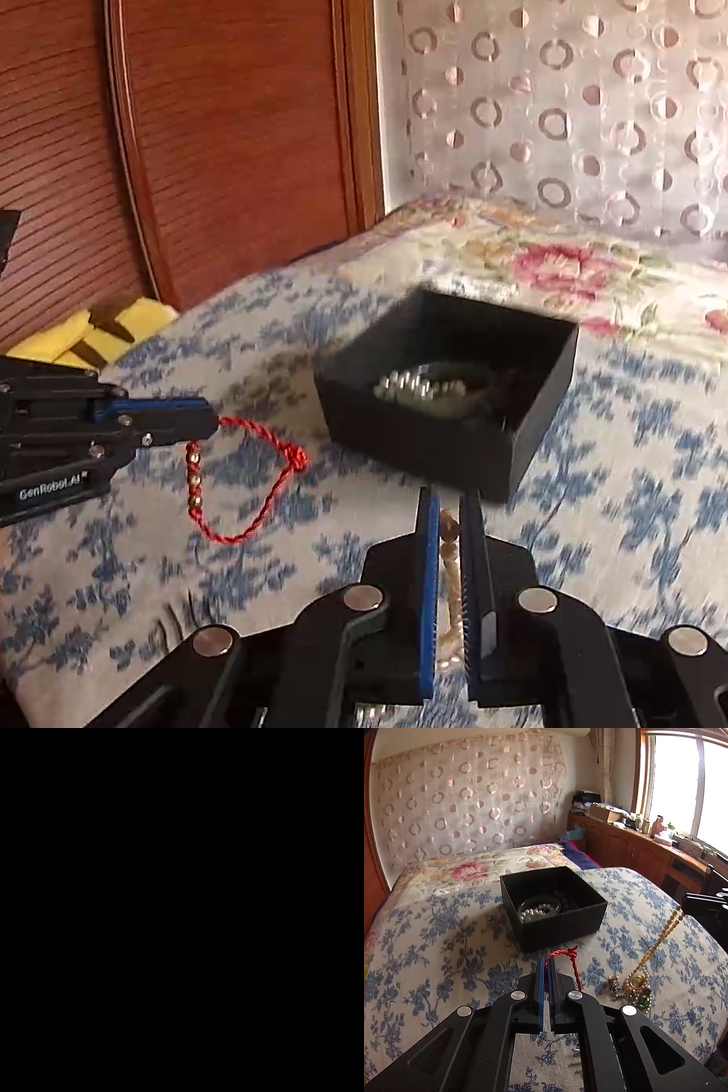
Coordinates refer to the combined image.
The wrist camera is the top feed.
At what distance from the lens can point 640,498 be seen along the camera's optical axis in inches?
9.45

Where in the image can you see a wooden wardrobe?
(62, 93)

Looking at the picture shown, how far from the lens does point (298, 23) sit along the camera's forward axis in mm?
1052

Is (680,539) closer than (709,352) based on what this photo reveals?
Yes

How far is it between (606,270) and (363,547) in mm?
1118

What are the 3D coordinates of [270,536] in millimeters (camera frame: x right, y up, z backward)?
(-57, -98, -263)

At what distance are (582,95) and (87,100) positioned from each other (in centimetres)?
182.1

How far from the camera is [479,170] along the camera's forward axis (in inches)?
83.46

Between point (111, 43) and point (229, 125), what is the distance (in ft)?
1.243

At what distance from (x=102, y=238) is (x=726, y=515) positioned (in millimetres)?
1073

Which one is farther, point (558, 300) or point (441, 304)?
point (558, 300)

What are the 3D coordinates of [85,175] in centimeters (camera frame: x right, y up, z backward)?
(-57.6, 37.5, -79.9)

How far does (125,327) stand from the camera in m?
0.705

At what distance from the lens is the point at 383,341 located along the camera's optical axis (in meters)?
0.339

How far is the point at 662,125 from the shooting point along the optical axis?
4.949 ft

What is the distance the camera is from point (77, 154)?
2.516 feet

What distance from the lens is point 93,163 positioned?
806 mm

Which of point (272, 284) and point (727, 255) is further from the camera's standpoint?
point (727, 255)
